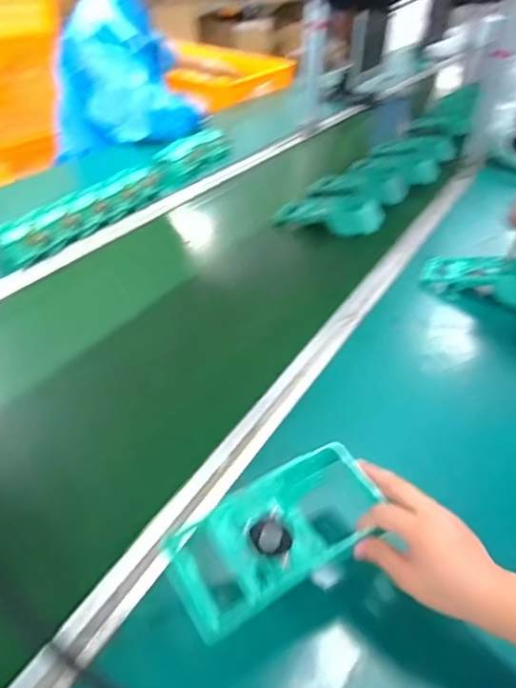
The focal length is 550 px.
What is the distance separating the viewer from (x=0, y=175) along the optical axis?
2.204 meters

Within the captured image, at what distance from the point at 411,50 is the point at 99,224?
2023 millimetres

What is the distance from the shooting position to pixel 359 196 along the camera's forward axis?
1.010 metres

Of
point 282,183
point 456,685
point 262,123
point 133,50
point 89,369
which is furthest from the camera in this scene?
point 262,123

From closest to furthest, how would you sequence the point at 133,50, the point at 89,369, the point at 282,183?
the point at 89,369 → the point at 133,50 → the point at 282,183

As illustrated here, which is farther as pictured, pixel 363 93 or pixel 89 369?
pixel 363 93

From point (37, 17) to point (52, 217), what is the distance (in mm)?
1680

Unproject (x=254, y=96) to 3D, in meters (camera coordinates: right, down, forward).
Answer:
(-0.011, -0.803, 1.797)

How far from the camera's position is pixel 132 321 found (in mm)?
706

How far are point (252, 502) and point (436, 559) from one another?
0.482 ft

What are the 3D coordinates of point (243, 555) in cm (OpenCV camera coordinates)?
(-1.1, 15.9, 41.8)

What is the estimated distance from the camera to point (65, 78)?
4.365 ft

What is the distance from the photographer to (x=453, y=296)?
860 mm

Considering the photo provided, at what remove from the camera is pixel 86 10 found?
1231 mm

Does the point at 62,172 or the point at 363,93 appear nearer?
the point at 62,172

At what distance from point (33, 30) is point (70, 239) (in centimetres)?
167.4

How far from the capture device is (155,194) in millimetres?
1076

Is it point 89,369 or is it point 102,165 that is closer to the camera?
point 89,369

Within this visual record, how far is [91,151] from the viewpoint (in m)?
1.336

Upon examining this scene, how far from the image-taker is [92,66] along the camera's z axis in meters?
1.276

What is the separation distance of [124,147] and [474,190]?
80.9cm

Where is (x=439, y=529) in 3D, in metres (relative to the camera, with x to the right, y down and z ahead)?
(0.135, 0.138, 0.410)

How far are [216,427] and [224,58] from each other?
5.028 feet
